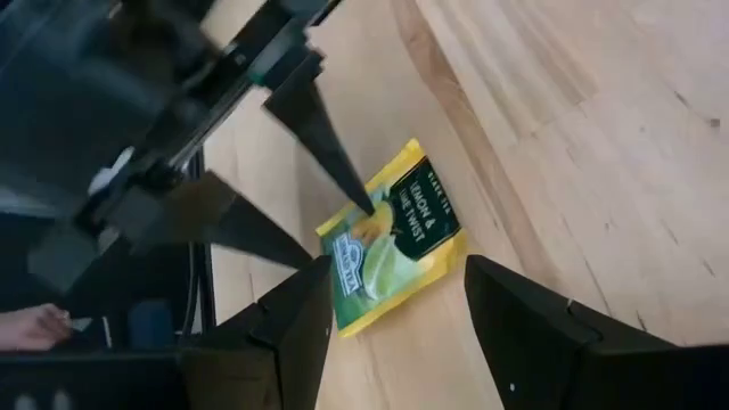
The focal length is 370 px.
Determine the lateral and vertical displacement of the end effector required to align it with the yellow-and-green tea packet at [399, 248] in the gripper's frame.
right by 0.2cm / down by 2.0cm

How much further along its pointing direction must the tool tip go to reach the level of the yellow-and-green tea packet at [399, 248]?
5.2cm

